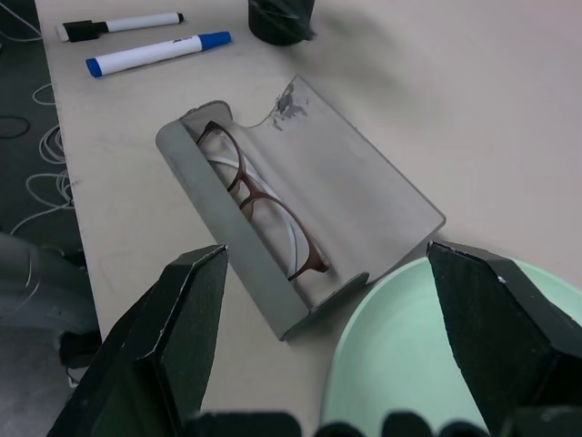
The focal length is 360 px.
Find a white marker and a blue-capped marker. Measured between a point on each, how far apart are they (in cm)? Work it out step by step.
White marker: pixel (77, 31), depth ≈ 32.3 cm
Blue-capped marker: pixel (112, 63), depth ≈ 30.2 cm
Offset in the image plane ≈ 5.8 cm
Depth offset = 32.3 - 30.2 = 2.1 cm
Total distance = sqrt(offset in the image plane^2 + depth offset^2) = sqrt(5.8^2 + 2.1^2) = 6.2 cm
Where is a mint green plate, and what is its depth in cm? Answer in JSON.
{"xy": [393, 364], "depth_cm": 18.7}
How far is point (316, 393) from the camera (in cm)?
18.4
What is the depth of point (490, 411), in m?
0.073
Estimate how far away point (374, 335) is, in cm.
19.0
